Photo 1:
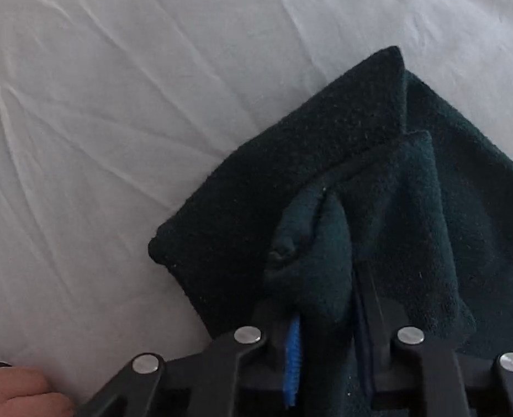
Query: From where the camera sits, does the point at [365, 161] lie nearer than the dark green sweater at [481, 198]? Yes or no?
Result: yes
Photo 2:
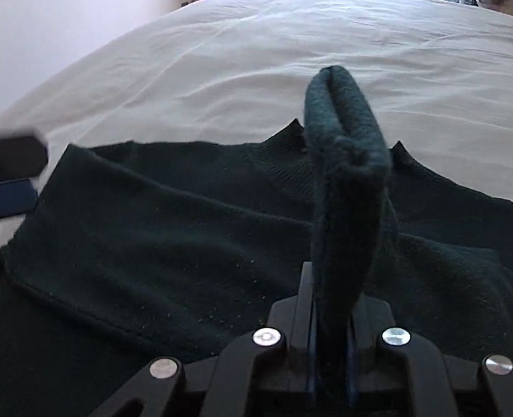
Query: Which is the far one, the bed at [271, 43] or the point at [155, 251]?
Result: the bed at [271, 43]
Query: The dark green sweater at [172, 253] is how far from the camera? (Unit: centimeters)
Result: about 21.3 cm
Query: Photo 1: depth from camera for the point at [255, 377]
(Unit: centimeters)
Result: about 7.5 cm
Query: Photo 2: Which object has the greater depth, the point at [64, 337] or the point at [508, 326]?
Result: the point at [64, 337]
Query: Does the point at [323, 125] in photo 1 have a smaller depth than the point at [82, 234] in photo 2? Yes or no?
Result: yes
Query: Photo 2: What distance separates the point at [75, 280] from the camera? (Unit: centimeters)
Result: about 19.8 cm
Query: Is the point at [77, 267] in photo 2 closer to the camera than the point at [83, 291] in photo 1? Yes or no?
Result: no
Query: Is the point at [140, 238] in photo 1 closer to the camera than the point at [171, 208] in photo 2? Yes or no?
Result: yes
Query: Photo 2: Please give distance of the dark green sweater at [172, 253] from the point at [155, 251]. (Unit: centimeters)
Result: about 1.2 cm
